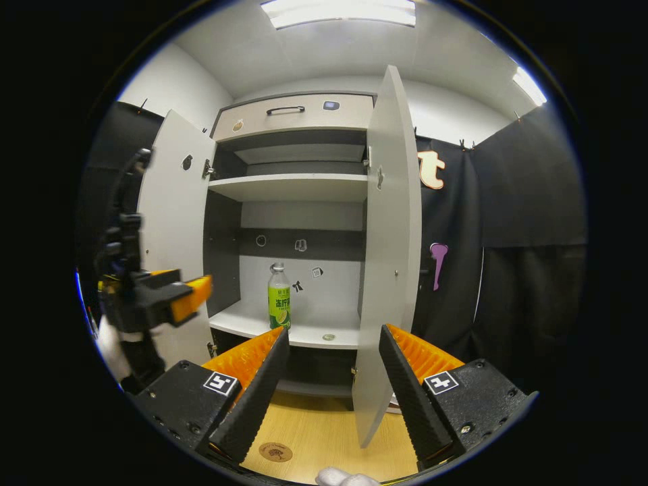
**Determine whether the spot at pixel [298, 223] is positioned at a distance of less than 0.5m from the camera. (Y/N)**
N

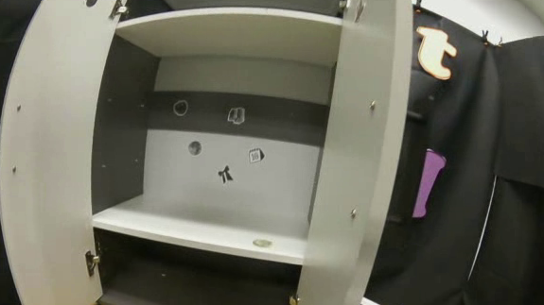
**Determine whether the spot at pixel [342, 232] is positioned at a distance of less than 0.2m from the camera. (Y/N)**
N

